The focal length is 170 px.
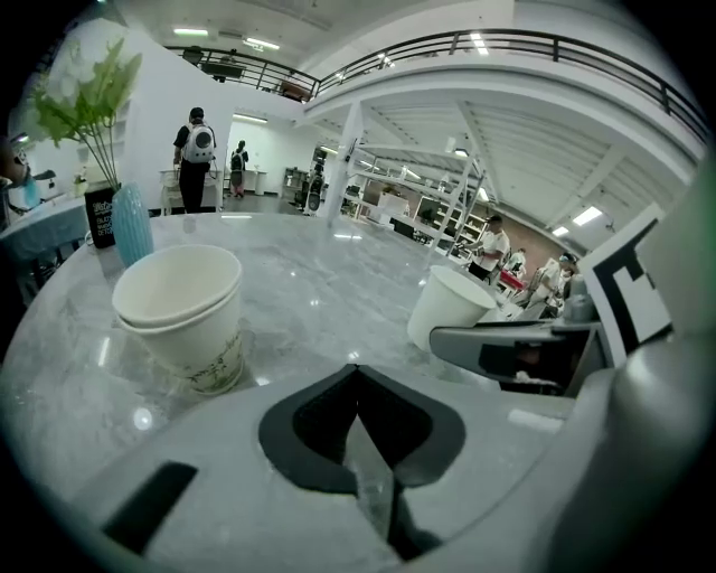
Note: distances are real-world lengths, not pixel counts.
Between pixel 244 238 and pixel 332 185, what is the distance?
9.412ft

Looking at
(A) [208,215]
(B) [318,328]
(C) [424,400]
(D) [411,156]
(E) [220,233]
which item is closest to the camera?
(C) [424,400]

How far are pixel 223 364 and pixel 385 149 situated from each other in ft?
9.23

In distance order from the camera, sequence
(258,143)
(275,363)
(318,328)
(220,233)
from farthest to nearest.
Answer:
(258,143) → (220,233) → (318,328) → (275,363)

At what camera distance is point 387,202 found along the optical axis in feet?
6.68

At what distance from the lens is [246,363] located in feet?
0.41

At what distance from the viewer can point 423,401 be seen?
0.203ft

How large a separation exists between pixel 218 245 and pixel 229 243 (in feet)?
0.08

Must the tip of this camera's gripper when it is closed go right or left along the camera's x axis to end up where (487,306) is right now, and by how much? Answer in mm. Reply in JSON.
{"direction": "right", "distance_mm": 103}

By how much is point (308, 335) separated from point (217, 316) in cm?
11.6

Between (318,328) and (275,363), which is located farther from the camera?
(318,328)

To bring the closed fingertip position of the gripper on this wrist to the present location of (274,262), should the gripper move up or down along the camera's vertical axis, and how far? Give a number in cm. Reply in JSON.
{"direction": "up", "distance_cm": 8.7}

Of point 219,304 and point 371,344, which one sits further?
point 371,344

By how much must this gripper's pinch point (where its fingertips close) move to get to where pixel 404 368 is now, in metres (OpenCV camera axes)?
(0.043, 0.043, 0.062)

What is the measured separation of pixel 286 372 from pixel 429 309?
0.465 ft

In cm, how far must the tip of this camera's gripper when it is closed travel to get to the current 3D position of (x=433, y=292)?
8.4

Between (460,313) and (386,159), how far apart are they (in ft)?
10.82

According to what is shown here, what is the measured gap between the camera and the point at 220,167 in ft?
6.50

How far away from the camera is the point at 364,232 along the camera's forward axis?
64.4cm

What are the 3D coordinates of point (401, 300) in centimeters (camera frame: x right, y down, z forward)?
(7.5, 3.2, 29.2)

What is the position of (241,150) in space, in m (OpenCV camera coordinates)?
(-2.926, -3.286, 3.061)

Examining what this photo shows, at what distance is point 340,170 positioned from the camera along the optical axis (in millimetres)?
2547

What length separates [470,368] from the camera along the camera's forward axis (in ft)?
0.33

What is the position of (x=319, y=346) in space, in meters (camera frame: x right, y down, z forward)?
(-0.041, 0.067, 0.166)

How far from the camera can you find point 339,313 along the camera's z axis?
218mm

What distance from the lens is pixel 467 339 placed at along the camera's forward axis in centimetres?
10.6

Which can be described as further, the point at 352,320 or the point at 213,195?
the point at 213,195
